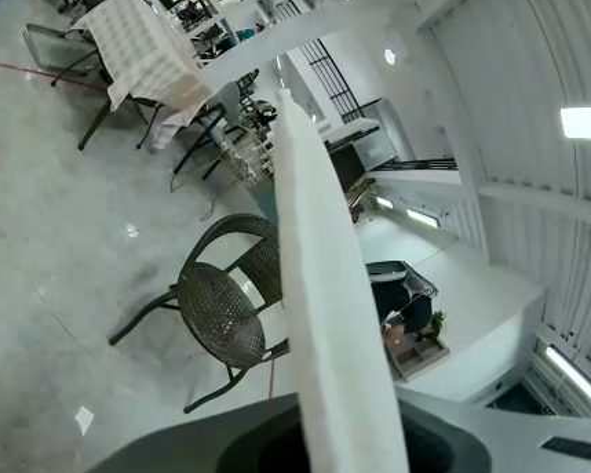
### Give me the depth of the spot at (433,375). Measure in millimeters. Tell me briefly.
The z-distance from the camera to the spot at (433,375) is 1516 mm.

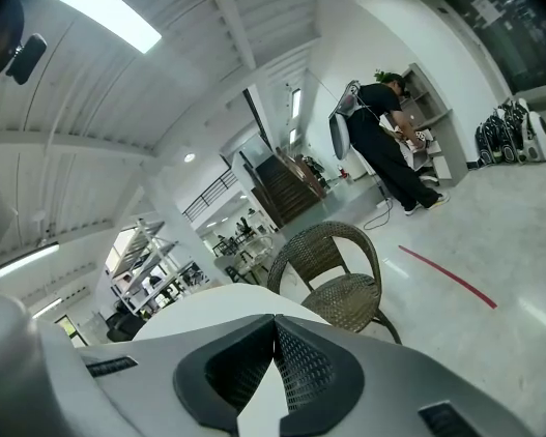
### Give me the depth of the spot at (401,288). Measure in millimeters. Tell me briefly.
The z-distance from the camera to the spot at (401,288) is 701 mm.

